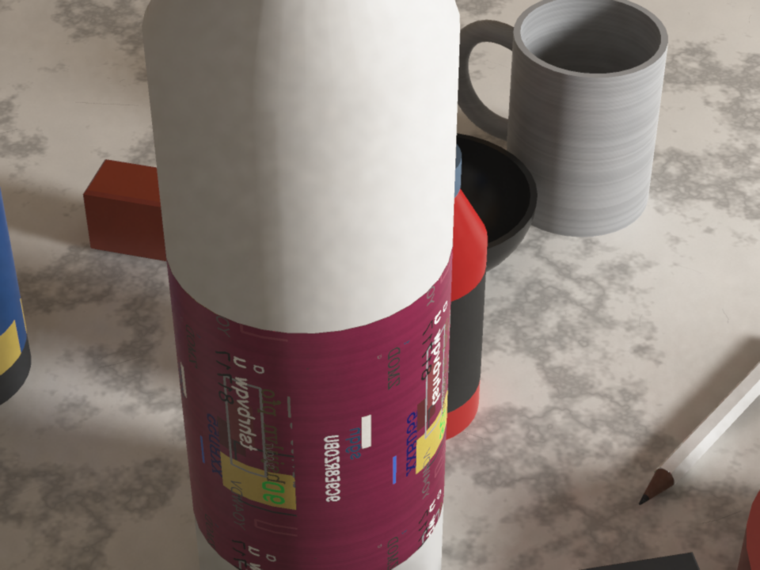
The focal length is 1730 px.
The point at (659, 24) has a depth from the camera of 74.6 cm.
In this photo, of the point at (254, 332) and the mug @ (576, 113), the one closer to the camera is the point at (254, 332).
The camera sees the block @ (125, 210) at a depth of 74.4 cm.
